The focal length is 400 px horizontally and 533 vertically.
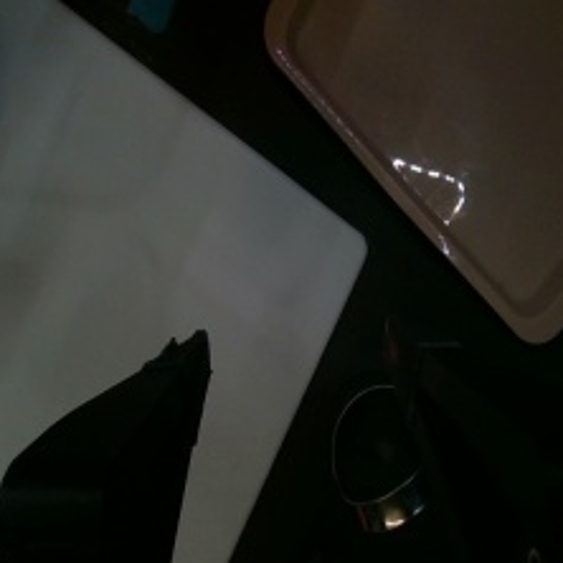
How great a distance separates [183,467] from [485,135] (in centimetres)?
21.2

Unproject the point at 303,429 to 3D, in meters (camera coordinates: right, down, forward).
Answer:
(0.013, 0.065, 0.232)

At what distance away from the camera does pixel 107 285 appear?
231mm

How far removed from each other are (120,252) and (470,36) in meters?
0.22

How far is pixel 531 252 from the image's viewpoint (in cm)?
23.0

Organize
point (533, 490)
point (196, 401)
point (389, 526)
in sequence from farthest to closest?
point (389, 526), point (196, 401), point (533, 490)

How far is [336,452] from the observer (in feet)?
0.67

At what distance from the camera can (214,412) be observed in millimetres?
231

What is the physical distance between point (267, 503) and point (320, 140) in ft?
0.53

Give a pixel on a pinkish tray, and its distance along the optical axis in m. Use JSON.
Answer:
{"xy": [457, 128], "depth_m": 0.230}

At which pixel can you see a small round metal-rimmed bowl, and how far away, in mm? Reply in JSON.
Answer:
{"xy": [389, 462], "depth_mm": 223}

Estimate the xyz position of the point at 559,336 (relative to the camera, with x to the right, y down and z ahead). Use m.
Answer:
(0.161, 0.024, 0.231)

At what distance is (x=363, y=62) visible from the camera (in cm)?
23.0

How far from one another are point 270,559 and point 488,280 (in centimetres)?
17.7

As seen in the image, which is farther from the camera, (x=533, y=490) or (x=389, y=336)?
(x=389, y=336)

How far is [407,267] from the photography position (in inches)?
9.14

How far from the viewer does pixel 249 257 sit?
230 millimetres

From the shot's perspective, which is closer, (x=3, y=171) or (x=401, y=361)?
(x=401, y=361)

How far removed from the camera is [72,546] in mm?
68
